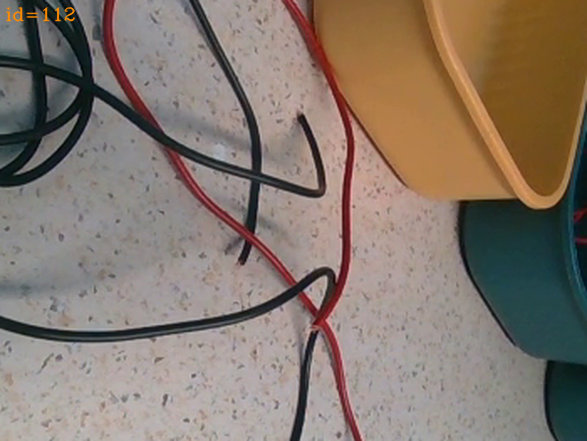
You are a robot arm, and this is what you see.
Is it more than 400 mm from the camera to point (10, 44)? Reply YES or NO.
NO.
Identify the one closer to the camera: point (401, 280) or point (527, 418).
Point (401, 280).
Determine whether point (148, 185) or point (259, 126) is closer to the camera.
Point (148, 185).
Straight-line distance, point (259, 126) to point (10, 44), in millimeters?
About 108 mm.
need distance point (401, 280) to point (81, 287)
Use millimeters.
About 190 mm.
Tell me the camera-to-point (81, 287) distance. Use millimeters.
About 197 mm.
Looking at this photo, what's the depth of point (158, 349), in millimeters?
About 218 mm.
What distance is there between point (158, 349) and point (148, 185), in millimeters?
About 56 mm.
